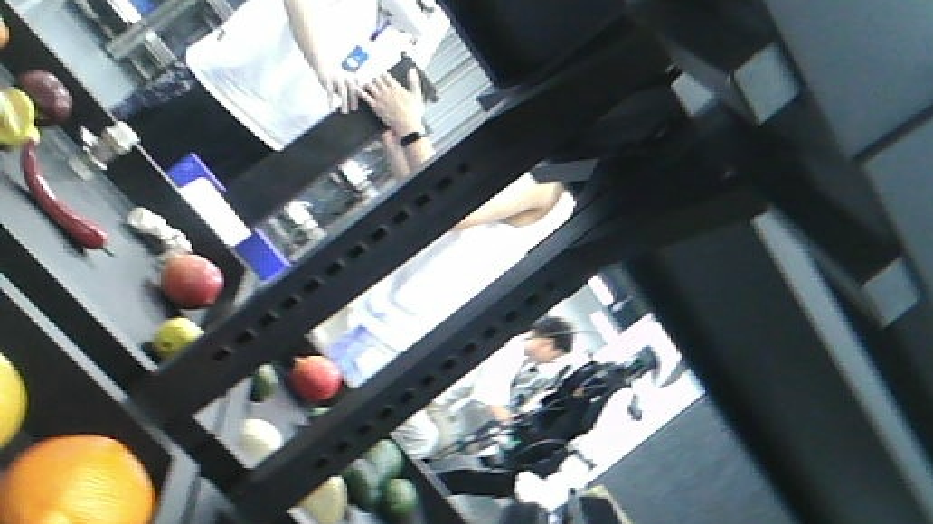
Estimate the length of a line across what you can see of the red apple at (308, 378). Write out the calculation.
Real size: about 8.7 cm
Endpoints: (288, 378), (340, 378)
Size in pixels = 340 - 288 = 52 px
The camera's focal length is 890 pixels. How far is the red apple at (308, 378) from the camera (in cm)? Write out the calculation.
Distance from the camera = focal length * real size / size in pixels = 890 * 8.7 / 52 = 148.9 cm
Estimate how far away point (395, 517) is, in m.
1.516
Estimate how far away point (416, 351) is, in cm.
82.5
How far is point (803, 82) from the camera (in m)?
0.453
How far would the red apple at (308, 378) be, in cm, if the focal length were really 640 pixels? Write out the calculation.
Distance from the camera = focal length * real size / size in pixels = 640 * 8.7 / 52 = 107.1 cm
